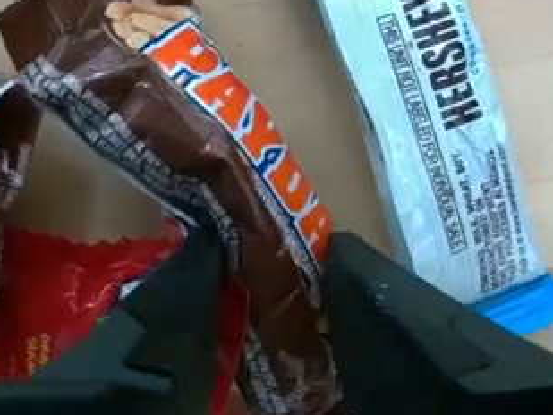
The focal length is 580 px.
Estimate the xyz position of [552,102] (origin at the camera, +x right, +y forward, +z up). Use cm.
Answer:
(5.6, 12.1, 2.1)

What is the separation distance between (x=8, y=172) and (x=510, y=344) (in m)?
0.076

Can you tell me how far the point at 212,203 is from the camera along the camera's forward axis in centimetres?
9.1

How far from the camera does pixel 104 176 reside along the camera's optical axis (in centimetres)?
11.7

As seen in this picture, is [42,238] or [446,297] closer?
[446,297]

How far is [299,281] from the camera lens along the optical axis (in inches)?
3.82

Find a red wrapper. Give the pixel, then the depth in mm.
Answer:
(63,315), 106 mm

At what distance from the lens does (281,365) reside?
0.329 ft

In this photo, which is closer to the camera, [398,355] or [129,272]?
[398,355]

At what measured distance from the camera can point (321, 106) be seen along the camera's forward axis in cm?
11.8

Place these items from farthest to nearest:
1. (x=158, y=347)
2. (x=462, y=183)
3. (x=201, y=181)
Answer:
1. (x=462, y=183)
2. (x=201, y=181)
3. (x=158, y=347)

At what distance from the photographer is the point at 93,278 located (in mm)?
108

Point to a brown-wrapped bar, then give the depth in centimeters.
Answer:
(195, 169), 8.8 centimeters

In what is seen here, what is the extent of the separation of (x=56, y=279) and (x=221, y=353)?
3.4cm

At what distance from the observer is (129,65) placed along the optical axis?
3.32 inches

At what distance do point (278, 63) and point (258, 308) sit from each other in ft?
0.161

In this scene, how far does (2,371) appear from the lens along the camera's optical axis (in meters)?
0.104

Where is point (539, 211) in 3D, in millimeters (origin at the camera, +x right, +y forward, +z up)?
(54, 125, -1)

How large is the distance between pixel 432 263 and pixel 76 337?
2.61 inches
